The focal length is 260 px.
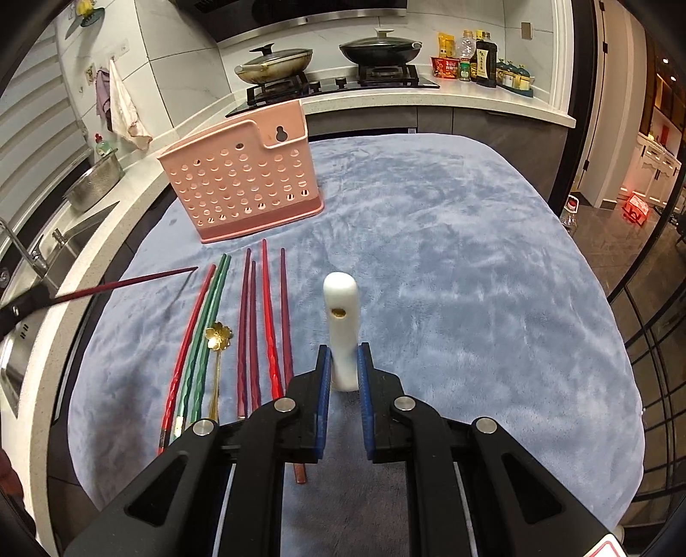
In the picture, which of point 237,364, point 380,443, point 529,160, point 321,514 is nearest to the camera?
point 380,443

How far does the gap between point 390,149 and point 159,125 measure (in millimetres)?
848

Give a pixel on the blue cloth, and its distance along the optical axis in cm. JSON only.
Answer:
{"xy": [449, 279], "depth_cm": 24.0}

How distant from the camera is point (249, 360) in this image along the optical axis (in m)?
0.222

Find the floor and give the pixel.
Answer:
[606, 246]

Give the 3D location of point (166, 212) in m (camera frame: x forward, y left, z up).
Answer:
(0.460, 0.381, 0.162)

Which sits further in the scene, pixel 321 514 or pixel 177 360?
pixel 177 360

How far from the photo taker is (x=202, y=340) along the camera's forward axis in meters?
0.240

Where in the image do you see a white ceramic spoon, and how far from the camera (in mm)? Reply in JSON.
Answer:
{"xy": [341, 326], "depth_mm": 107}

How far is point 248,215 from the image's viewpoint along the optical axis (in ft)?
1.055

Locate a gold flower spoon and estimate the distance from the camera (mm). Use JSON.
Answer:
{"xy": [218, 339], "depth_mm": 232}

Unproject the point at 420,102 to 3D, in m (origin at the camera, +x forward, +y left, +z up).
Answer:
(0.640, -0.230, 0.566)

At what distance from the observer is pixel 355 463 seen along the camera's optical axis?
156mm

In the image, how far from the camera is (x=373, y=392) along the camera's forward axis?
3.22 inches

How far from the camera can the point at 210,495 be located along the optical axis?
4.3cm

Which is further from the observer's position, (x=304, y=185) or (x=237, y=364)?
(x=304, y=185)

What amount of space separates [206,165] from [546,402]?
41.3 cm

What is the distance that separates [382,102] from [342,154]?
1.287 feet

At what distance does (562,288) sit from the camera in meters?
0.205

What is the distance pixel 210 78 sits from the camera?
82.2 centimetres

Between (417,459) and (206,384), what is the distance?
0.221 m

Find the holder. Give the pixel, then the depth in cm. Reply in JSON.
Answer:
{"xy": [245, 189], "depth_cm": 29.4}
